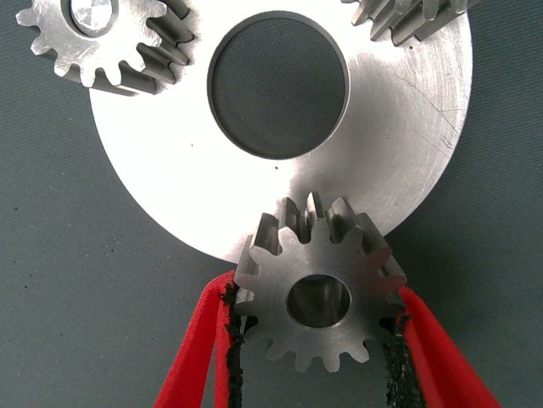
point-to-point distance the shiny round carrier disc at (x=169, y=169)–the planetary gear at (x=317, y=290) (centimeters)	7.0
point-to-point distance point (x=383, y=193)–point (x=509, y=342) (centimeters)	9.3
point-to-point distance point (x=366, y=240)–point (x=60, y=143) (centimeters)	12.0
point-to-point distance point (x=6, y=116)–point (x=344, y=218) (centimeters)	13.4
camera depth of the shiny round carrier disc at (x=169, y=169) (centimeters)	12.1
depth reading for the planetary gear at (x=317, y=290) (centimeters)	8.8
